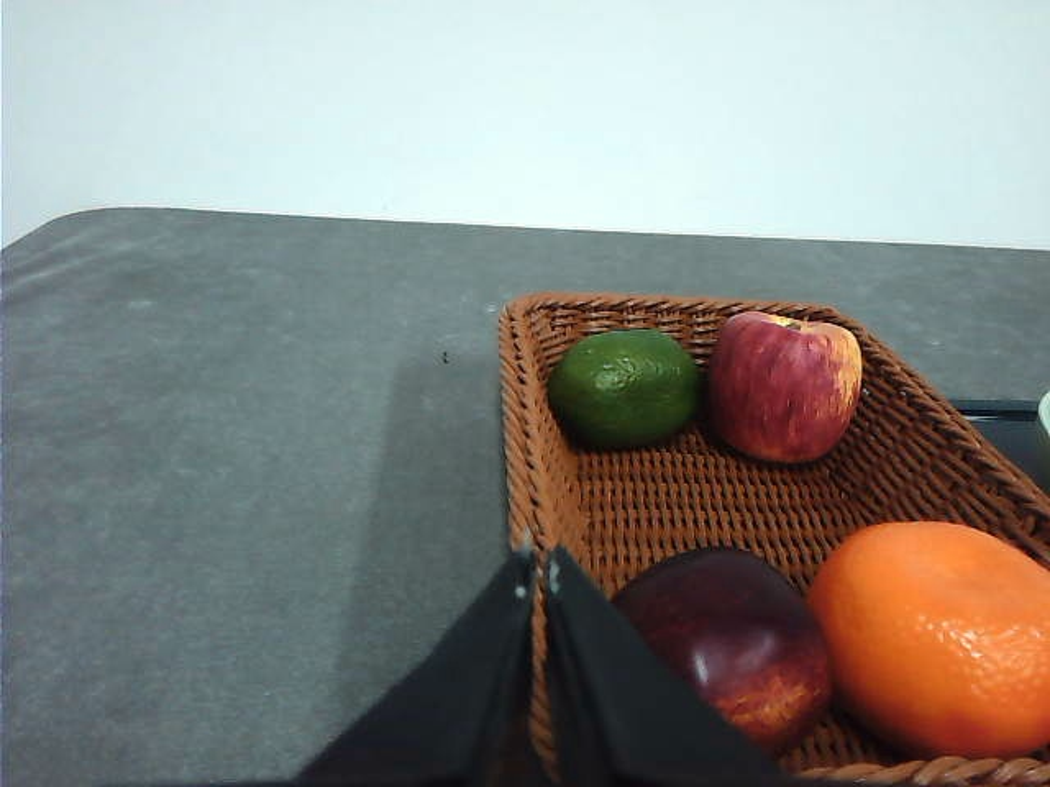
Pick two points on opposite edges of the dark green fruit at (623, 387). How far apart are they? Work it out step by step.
Physical size ≈ 5.7 cm
Endpoints: (618, 330), (629, 447)
Size in the image = sqrt((629 - 618)^2 + (447 - 330)^2) = 118 px
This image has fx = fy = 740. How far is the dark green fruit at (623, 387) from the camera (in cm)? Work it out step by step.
Distance = focal length * physical size / size in the image = 740 * 5.7 / 118 = 35.7 cm
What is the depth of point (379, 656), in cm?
26.8
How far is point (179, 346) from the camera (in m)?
0.46
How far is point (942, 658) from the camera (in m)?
0.21
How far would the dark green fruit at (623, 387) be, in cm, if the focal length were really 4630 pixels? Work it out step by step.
Distance = focal length * physical size / size in the image = 4630 * 5.7 / 118 = 223.7 cm
